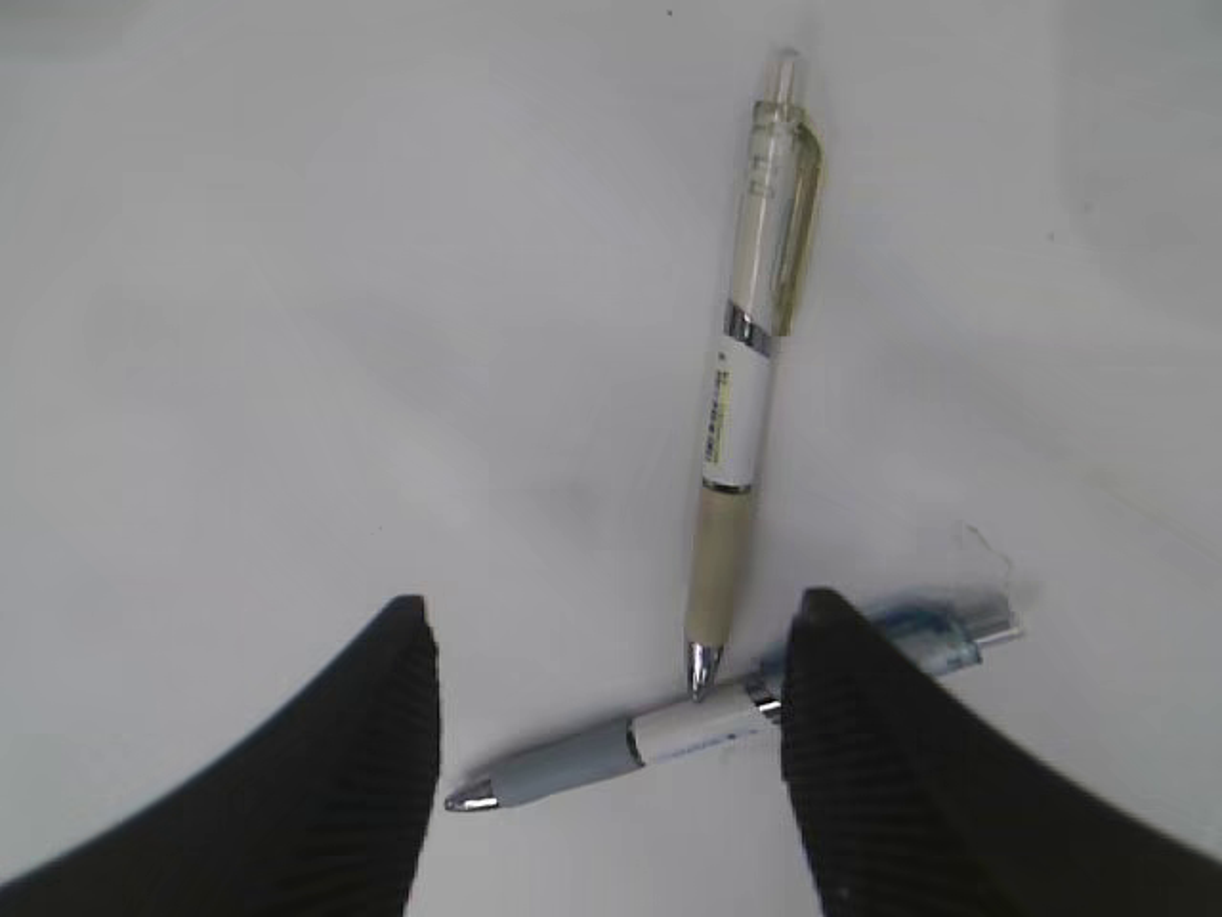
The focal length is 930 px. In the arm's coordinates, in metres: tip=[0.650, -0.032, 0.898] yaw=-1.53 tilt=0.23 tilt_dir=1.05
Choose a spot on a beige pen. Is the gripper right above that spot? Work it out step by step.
Beige pen: pixel (736, 409)
Spot straight below the gripper: (683, 393)
Gap right in the image: about 0.013 m
Gap up in the image: about -0.001 m
Image right, in the arm's axes = (cos(yaw), sin(yaw)) = (cos(-1.53), sin(-1.53)) = (0.041, -0.999)
Image up, in the arm's axes = (-sin(yaw), cos(yaw)) = (0.999, 0.041)
Move = gap right * image right + gap up * image up = 0.013 * (0.041, -0.999) + (-0.001) * (0.999, 0.041) = (0.000, -0.013) m
New position = tip + move = (0.650, -0.032) + (0.000, -0.013) = (0.650, -0.045) m
Length of the move = sqrt(0.000^2 + (-0.013)^2) = 0.013 m
Lined up (within 0.02 m)? 0.013 < 0.02, so yes
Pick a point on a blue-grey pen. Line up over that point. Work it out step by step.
Blue-grey pen: pixel (631, 734)
Spot straight below the gripper: (683, 393)
Gap right in the image: about -0.010 m
Gap up in the image: about -0.086 m
Image right, in the arm's axes = (cos(yaw), sin(yaw)) = (cos(-1.53), sin(-1.53)) = (0.041, -0.999)
Image up, in the arm's axes = (-sin(yaw), cos(yaw)) = (0.999, 0.041)
Move = gap right * image right + gap up * image up = -0.010 * (0.041, -0.999) + (-0.086) * (0.999, 0.041) = (-0.086, 0.006) m
New position = tip + move = (0.650, -0.032) + (-0.086, 0.006) = (0.564, -0.026) m
Length of the move = sqrt((-0.086)^2 + 0.006^2) = 0.086 m
Lined up before the move (within 0.02 m)? 0.086 >= 0.02, so no
